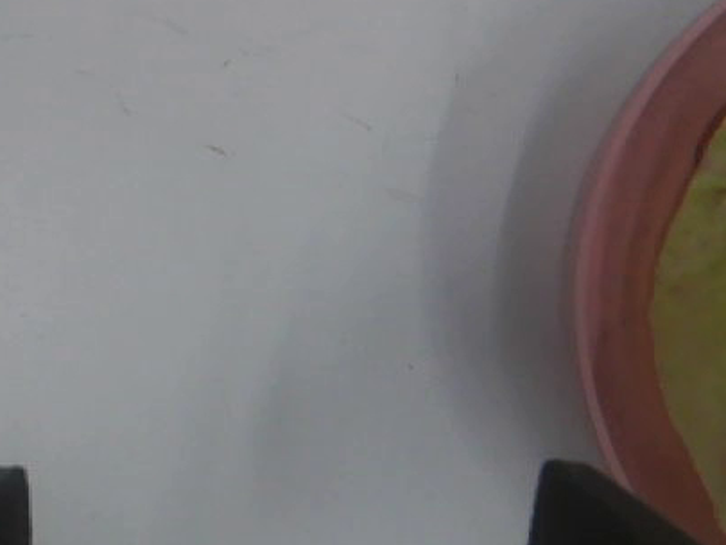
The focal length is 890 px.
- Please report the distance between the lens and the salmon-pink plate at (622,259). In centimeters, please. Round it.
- Looks like 27cm.
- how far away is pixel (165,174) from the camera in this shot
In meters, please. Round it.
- Depth: 0.26m.
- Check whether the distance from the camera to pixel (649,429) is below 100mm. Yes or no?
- No
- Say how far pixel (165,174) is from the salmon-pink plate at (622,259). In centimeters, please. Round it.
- approx 14cm
